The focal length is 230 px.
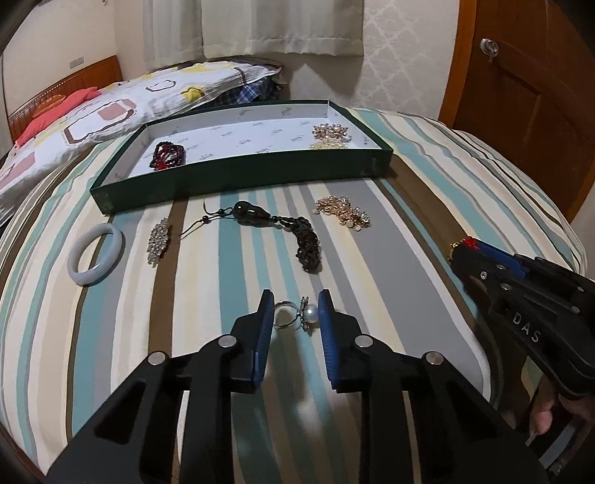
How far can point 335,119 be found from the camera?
0.35 meters

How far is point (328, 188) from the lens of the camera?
226 millimetres

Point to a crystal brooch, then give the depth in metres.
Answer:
(157, 240), 0.162 metres

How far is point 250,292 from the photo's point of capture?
0.15 meters

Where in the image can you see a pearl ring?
[301, 316]

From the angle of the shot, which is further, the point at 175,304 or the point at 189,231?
the point at 189,231

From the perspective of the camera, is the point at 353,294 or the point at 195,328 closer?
the point at 195,328

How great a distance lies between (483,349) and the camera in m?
0.11

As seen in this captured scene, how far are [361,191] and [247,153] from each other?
14.7cm

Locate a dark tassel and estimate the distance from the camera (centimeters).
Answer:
(306, 245), 16.3 centimeters

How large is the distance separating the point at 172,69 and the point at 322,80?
93.5 centimetres

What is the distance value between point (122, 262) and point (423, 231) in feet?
0.87

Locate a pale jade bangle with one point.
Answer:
[94, 254]

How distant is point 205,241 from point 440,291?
18.5cm

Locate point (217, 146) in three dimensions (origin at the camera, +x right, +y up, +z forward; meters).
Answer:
(-0.110, 0.132, 0.289)

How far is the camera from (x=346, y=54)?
2.117 feet

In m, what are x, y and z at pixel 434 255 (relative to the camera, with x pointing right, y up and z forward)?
(0.115, -0.011, 0.172)

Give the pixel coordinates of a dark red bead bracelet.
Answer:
(169,155)

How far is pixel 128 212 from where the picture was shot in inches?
7.66

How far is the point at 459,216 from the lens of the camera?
0.21m

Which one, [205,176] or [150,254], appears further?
[205,176]

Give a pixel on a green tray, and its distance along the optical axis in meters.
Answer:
[236,176], 0.208 meters

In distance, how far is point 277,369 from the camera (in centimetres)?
11.3
